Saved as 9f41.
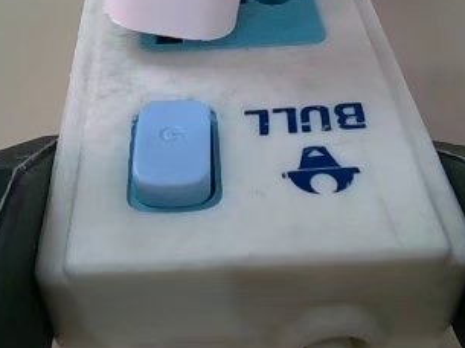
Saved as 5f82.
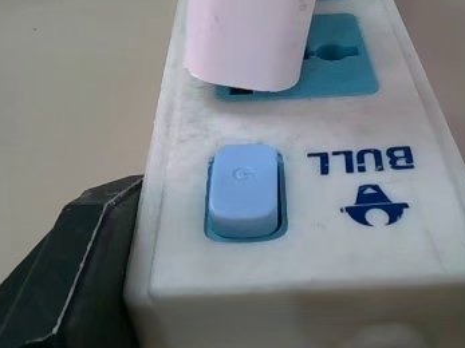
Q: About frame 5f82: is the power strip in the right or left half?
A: Right.
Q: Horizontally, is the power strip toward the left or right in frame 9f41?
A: Right.
